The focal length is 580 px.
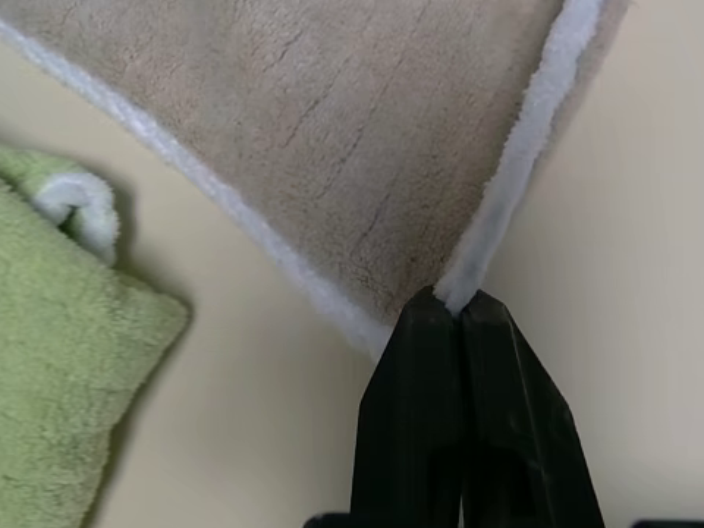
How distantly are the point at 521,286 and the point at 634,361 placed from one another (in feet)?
0.098

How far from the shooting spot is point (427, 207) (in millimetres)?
136

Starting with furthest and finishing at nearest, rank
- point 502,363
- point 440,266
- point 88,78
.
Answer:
1. point 88,78
2. point 440,266
3. point 502,363

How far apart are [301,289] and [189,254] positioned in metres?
0.035

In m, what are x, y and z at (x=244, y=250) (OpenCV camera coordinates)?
(-0.029, -0.004, 0.158)

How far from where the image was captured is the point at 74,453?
0.148 meters

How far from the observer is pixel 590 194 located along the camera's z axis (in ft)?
0.426

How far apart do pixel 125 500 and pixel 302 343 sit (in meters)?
0.068

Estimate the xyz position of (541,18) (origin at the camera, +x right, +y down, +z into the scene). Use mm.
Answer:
(46, -60, 136)

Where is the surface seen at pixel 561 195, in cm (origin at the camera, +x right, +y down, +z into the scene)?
(4.9, -1.6, 13.2)

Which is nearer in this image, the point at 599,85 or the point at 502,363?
the point at 502,363

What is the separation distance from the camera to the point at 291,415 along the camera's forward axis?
0.152 m

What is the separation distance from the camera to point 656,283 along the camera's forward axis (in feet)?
0.408

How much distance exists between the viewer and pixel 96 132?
176 millimetres

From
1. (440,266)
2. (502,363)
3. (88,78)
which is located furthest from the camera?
(88,78)

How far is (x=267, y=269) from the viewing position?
0.509 ft

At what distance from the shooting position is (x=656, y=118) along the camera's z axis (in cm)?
12.6

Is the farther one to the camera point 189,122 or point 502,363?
point 189,122

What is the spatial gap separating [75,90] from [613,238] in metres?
0.159

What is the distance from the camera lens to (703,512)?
11.9 centimetres

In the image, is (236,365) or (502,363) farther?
(236,365)

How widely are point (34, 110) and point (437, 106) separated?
0.127 meters

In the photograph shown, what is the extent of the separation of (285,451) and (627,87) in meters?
0.123
